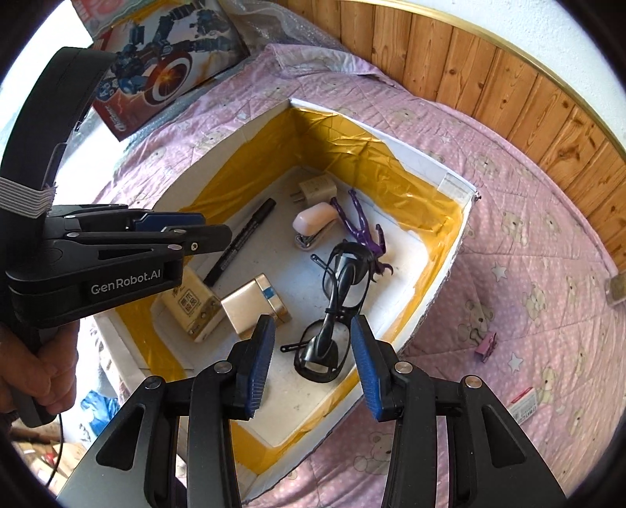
Operator: Camera-wise, the spot at pixel x=132, y=282 or the spot at pixel x=301, y=257, which is closer?
Robot: spot at pixel x=132, y=282
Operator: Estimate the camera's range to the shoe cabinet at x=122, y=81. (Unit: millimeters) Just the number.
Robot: No shoe cabinet visible
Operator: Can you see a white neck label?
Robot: No
Operator: Which one's further back, the spot at pixel x=241, y=313 or the spot at pixel x=193, y=259?
Robot: spot at pixel x=193, y=259
